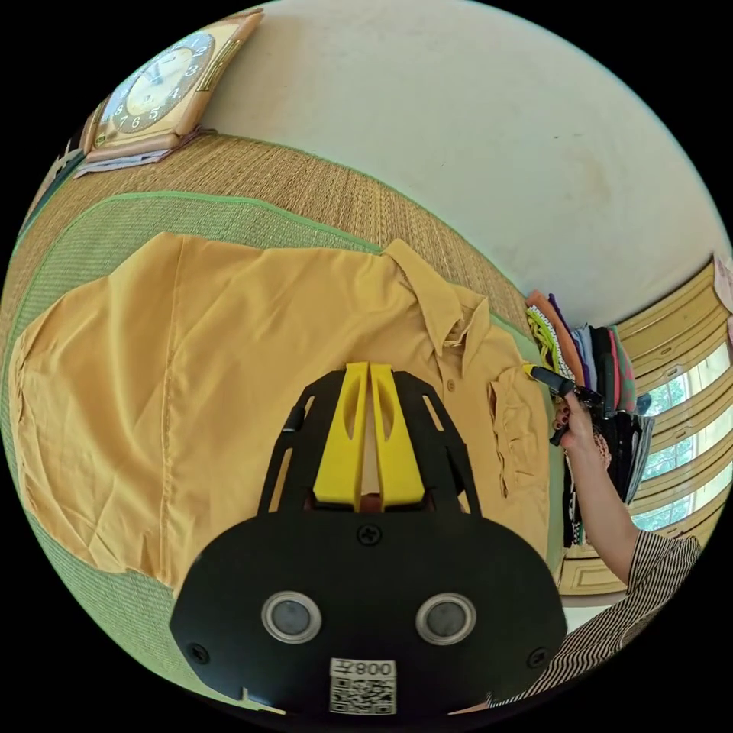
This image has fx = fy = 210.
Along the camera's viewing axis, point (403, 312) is 27.6cm out.
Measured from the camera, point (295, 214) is 26.7cm away.
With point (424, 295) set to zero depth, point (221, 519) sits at -16.3cm.
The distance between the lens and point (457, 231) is 58.3cm.
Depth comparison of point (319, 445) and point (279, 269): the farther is point (279, 269).
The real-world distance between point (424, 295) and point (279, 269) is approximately 19.1cm.
